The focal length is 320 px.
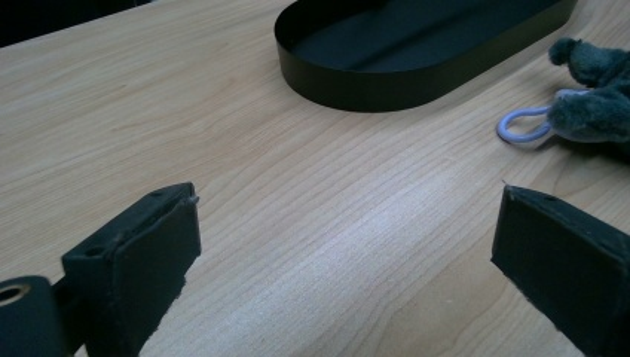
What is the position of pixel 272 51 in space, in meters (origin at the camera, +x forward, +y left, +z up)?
(0.289, 0.038, 0.114)

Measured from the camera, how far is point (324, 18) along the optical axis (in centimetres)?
30.5

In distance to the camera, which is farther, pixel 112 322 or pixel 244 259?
pixel 244 259

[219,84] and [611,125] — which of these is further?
[219,84]

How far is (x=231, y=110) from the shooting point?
9.32 inches

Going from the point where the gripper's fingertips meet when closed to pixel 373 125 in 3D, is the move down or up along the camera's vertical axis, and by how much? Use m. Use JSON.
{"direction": "up", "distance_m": 0.042}

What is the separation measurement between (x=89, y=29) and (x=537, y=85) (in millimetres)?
442

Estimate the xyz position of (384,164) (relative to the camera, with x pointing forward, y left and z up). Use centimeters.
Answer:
(19.0, -4.0, 0.8)

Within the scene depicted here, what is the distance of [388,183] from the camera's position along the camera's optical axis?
0.590 feet

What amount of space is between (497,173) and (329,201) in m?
0.094

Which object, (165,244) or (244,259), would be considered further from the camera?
(244,259)

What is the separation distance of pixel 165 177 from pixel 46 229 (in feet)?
0.222

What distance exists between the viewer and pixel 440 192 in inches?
6.80

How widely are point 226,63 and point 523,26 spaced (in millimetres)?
237

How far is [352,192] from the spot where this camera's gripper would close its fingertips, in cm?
6.5

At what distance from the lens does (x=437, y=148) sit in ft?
0.639

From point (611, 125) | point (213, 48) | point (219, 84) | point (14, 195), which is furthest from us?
point (213, 48)

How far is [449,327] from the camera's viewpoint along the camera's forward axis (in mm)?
129

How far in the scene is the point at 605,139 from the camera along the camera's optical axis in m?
0.157

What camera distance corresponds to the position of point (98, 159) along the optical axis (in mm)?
213

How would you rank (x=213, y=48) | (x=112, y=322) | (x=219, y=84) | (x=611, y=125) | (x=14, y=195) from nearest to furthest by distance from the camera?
(x=112, y=322) < (x=611, y=125) < (x=14, y=195) < (x=219, y=84) < (x=213, y=48)

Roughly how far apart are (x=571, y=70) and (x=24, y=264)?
1.089 feet

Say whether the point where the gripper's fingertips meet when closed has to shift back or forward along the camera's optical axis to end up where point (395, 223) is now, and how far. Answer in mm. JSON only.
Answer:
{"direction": "forward", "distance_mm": 49}

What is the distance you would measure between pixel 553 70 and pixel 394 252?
198 mm

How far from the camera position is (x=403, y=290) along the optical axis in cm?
14.0

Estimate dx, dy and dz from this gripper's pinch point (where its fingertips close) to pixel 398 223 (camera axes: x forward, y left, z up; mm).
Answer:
(49, -33, -15)

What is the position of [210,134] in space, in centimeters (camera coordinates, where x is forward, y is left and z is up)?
(22.1, 7.2, 3.0)
